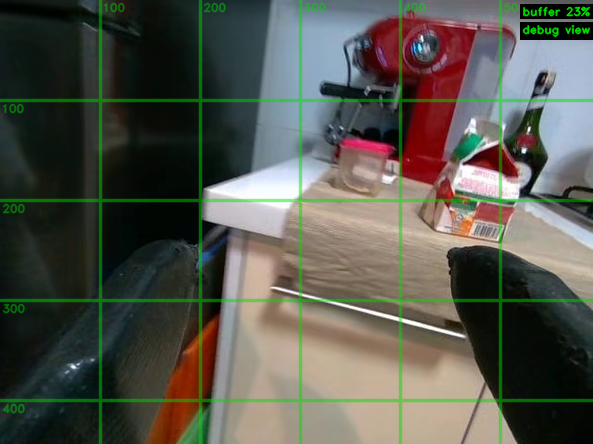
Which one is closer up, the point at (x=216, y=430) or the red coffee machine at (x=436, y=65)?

The point at (x=216, y=430)

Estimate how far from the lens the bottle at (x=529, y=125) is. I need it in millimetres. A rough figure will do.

725 millimetres

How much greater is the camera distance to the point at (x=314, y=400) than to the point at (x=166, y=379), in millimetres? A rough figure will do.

370 millimetres

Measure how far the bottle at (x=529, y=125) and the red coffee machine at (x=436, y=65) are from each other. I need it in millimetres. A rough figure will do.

252 millimetres

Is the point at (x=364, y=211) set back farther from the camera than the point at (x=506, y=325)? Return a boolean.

True

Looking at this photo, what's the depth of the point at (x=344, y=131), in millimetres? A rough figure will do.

730 millimetres

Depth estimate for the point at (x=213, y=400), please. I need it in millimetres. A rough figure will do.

487 millimetres

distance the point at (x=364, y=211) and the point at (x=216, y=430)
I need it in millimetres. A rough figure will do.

356 millimetres

